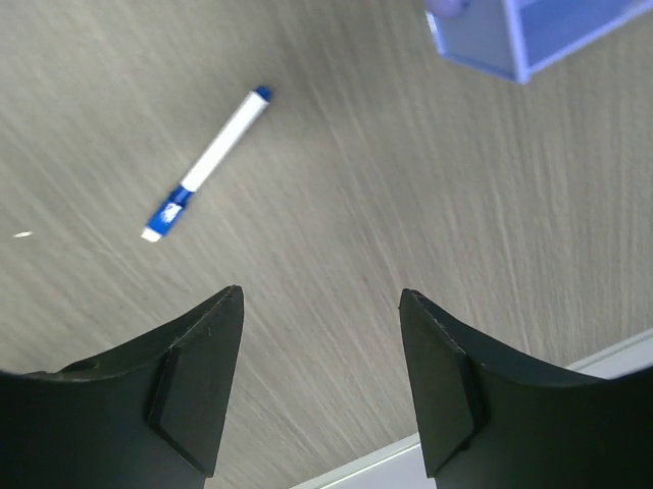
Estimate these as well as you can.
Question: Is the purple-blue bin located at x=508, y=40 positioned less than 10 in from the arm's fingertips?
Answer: Yes

